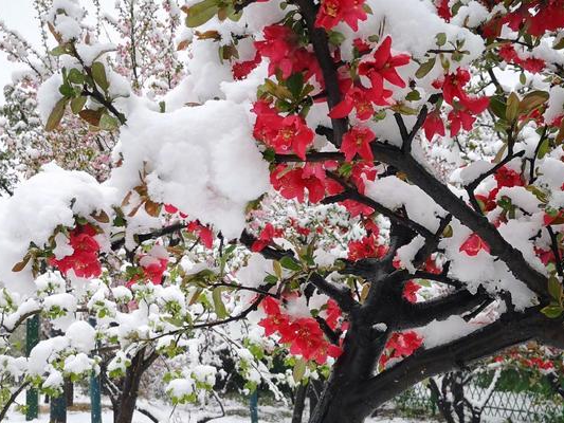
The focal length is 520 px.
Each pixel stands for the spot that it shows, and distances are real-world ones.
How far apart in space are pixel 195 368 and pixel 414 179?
3.45m

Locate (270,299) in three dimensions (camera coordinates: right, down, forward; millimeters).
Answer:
(-36, 272, 1600)

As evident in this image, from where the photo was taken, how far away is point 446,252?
5.18ft

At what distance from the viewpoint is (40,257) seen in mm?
1249

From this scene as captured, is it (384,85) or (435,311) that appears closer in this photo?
(384,85)

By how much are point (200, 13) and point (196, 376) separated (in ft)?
11.7

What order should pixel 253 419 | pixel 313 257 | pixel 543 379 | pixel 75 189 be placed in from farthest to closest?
pixel 543 379 → pixel 253 419 → pixel 313 257 → pixel 75 189

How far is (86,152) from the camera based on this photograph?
5.88 m

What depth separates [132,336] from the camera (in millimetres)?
2413

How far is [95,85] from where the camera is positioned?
1.06m

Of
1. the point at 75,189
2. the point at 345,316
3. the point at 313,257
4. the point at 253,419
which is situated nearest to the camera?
the point at 75,189

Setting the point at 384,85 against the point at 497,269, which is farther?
the point at 497,269

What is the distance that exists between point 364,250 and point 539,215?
78 centimetres

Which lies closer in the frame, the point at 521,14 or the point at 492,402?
the point at 521,14

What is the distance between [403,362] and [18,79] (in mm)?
8114

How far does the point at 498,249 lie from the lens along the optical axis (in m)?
1.26

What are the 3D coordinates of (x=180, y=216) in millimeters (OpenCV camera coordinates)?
(-281, 13, 1439)

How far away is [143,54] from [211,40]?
6098mm

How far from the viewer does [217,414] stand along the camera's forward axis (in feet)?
37.3

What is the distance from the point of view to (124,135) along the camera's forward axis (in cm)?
109

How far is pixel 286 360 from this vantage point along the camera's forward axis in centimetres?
380

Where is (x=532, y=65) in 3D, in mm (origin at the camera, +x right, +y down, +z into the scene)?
(1086, -635, 2235)

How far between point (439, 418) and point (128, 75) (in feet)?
27.4
